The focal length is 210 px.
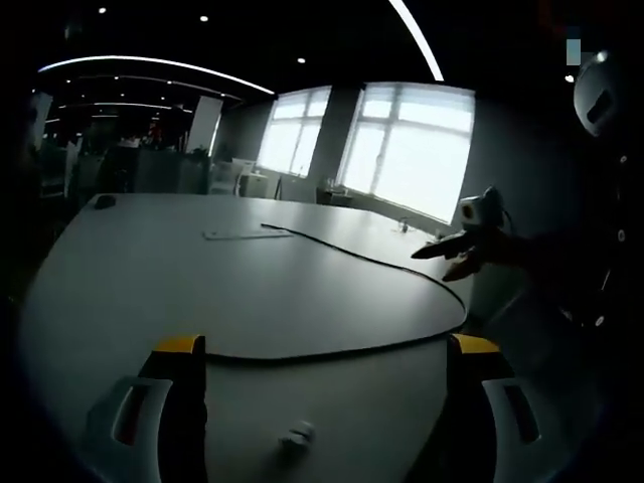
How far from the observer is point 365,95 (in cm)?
272.2

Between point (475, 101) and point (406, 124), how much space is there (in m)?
1.044

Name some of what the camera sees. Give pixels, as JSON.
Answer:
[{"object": "small white cable gland", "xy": [297, 437]}]

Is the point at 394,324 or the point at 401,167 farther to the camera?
the point at 401,167

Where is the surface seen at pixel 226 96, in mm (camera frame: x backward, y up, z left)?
(-4353, 4024, 2694)

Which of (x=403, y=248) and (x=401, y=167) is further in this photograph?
(x=401, y=167)

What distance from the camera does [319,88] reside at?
329.8cm

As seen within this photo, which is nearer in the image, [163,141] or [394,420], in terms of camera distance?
[394,420]

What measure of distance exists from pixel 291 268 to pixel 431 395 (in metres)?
0.372

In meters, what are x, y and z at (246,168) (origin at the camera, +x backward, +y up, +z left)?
(-3.086, 1.186, 1.262)

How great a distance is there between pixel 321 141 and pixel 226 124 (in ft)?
13.733

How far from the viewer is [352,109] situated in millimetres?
2853

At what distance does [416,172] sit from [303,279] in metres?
2.446

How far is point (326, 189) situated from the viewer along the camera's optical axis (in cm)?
287.6

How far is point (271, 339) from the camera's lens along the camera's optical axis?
250mm

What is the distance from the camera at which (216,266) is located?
37.8 cm

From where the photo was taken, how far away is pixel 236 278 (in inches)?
14.33

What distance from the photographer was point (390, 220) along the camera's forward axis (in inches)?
75.99
